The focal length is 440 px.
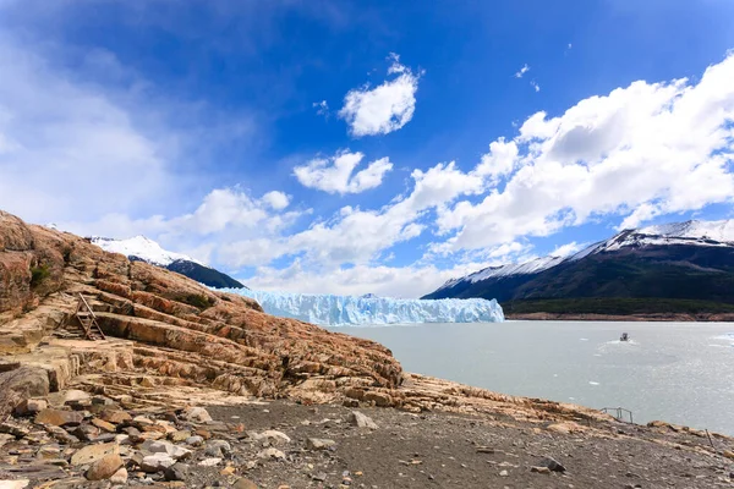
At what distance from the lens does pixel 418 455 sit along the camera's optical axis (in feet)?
30.8

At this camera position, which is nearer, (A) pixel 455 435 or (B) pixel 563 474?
(B) pixel 563 474

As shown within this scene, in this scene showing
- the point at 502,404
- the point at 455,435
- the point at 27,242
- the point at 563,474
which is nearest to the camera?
the point at 563,474

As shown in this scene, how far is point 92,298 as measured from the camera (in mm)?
15859

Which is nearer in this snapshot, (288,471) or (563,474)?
(288,471)

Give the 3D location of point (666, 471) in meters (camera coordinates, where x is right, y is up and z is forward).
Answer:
(7.40, -5.61, 10.88)

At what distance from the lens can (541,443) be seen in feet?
40.3

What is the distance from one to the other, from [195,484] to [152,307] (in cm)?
1278

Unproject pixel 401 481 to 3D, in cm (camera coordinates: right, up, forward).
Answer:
(61, -415, 771)

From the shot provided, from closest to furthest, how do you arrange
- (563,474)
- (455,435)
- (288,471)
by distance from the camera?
1. (288,471)
2. (563,474)
3. (455,435)

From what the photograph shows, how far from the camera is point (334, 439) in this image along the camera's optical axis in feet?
32.4

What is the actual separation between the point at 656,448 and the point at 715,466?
6.01ft

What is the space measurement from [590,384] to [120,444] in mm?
29501

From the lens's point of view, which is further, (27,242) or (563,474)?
(27,242)

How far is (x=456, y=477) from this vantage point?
326 inches

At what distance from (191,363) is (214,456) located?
7764 millimetres

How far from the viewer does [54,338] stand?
1323 cm

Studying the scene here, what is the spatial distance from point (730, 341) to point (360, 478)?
66027mm

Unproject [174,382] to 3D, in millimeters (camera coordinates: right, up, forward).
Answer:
(-5717, -4083, 13047)

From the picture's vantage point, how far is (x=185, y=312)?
17.6 metres

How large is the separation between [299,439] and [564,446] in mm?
7588

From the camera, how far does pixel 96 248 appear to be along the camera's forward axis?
65.8ft

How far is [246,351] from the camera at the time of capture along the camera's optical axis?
16.3 metres
